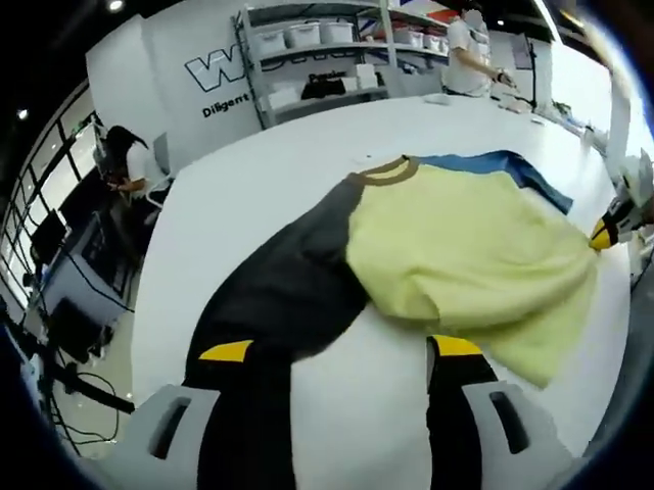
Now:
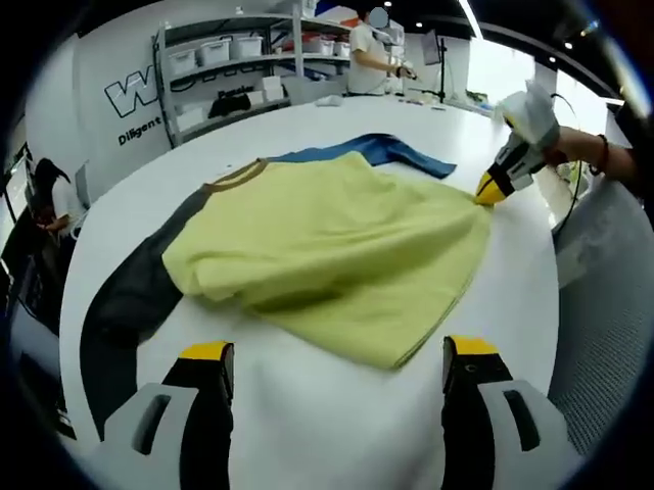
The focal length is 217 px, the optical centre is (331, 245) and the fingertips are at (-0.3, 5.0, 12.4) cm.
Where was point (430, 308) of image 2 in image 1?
[565, 342]
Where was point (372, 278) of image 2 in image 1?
[540, 311]
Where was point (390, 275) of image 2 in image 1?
[547, 309]
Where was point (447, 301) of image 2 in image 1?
[574, 337]
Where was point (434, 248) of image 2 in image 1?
[572, 289]
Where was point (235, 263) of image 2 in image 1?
[456, 287]
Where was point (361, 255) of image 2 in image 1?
[549, 293]
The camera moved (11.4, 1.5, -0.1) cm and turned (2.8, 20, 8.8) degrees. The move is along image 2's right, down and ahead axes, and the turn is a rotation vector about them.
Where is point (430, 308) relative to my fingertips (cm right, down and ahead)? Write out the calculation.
In image 1: (565, 342)
Lens distortion: too large to triangulate
Depth ≈ 17.0 cm
Right of the camera ≈ 8.7 cm
Down from the camera ≈ 5.5 cm
From the fingertips = (right, down, depth) − fingertips = (8.7, 5.5, 17.0) − (-0.3, 5.0, 12.4) = (9.0, 0.5, 4.6) cm
Between the fingers? no
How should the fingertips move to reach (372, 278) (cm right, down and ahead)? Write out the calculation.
In image 1: (540, 311)
Lens distortion: too large to triangulate
Depth ≈ 19.6 cm
Right of the camera = (x − centre x) × depth ÷ focal length = (372 − 331) × 19.6 ÷ 217 = 3.7 cm
Down from the camera = (y − centre y) × depth ÷ focal length = (278 − 245) × 19.6 ÷ 217 = 3.0 cm
From the fingertips = (right, down, depth) − fingertips = (3.7, 3.0, 19.6) − (-0.3, 5.0, 12.4) = (4.0, -2.0, 7.2) cm
Between the fingers? no
